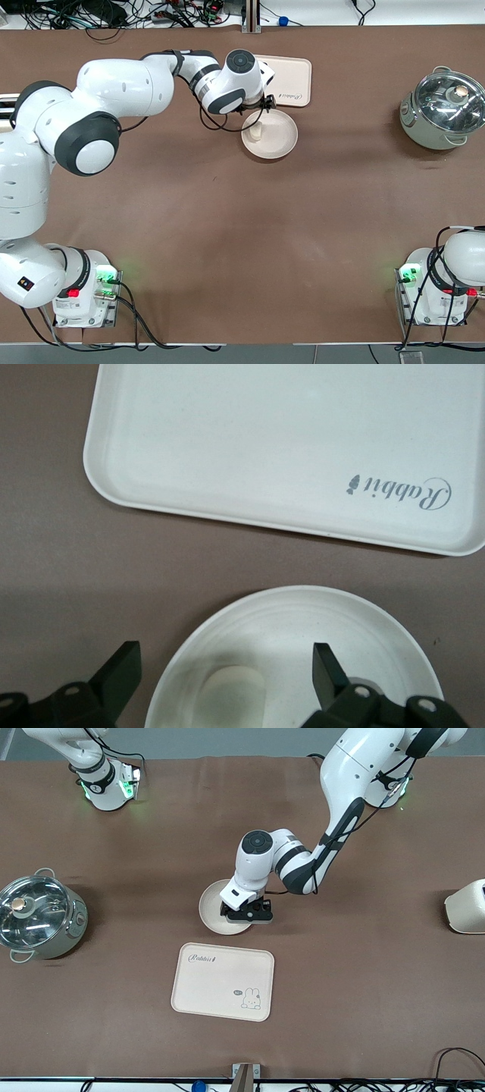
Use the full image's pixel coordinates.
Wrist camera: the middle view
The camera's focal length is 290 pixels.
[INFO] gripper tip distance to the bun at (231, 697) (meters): 0.03
